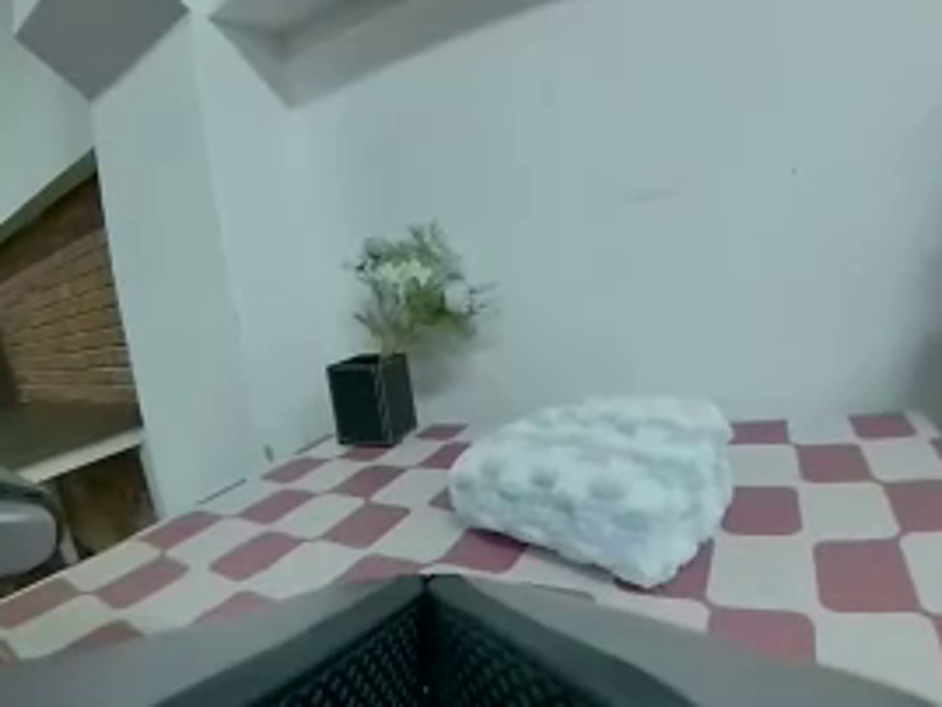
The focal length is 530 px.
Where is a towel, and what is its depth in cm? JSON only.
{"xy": [604, 477], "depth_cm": 35.0}
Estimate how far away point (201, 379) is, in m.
0.891
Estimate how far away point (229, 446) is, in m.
0.875
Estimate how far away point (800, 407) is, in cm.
57.5
